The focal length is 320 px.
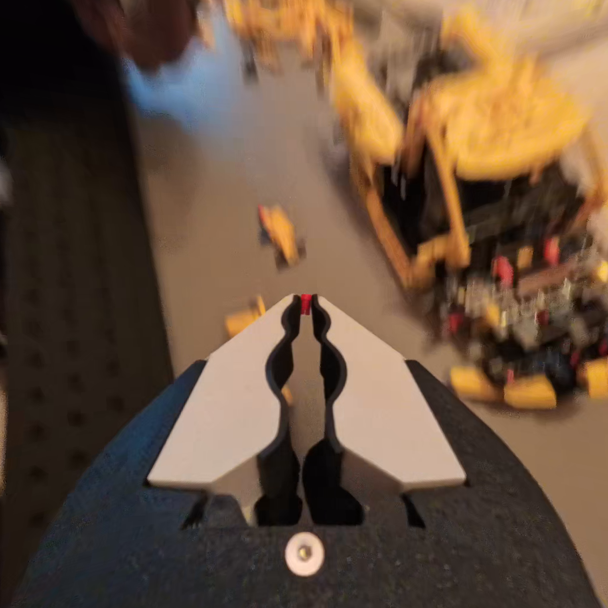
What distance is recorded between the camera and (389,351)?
98 mm

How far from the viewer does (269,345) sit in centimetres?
10.1

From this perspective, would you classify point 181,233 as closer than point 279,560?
No

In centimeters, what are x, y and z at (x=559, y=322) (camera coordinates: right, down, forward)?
(13.3, 1.0, 16.4)

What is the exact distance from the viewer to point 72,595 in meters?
0.045

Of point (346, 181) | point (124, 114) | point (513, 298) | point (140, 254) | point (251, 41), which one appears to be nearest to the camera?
point (513, 298)

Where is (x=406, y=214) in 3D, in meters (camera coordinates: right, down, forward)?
(0.070, -0.059, 0.222)

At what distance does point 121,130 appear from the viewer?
28.7cm

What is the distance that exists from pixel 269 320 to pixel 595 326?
0.169m

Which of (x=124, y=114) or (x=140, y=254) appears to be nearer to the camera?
(x=140, y=254)

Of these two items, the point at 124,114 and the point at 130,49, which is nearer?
the point at 130,49

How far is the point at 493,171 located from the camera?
0.159 m

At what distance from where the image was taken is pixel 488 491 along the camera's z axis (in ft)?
0.190

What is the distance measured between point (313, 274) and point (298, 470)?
0.125 metres

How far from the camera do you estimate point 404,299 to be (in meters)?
0.209

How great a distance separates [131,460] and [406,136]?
0.207 m

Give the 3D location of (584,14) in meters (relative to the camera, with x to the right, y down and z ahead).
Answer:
(0.200, -0.203, 0.244)

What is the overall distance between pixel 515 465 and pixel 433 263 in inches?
5.81

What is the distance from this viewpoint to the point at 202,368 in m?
0.093

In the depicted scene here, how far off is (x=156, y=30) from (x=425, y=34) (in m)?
0.224

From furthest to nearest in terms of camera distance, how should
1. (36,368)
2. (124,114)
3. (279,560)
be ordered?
1. (124,114)
2. (36,368)
3. (279,560)

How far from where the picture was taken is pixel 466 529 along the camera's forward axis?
2.05 inches

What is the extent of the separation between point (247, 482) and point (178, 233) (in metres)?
0.223
